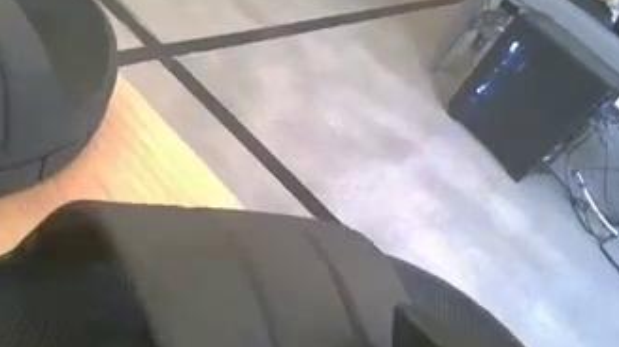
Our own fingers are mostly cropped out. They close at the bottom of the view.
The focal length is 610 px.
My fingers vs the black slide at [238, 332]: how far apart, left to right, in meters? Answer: 0.010 meters to the left.
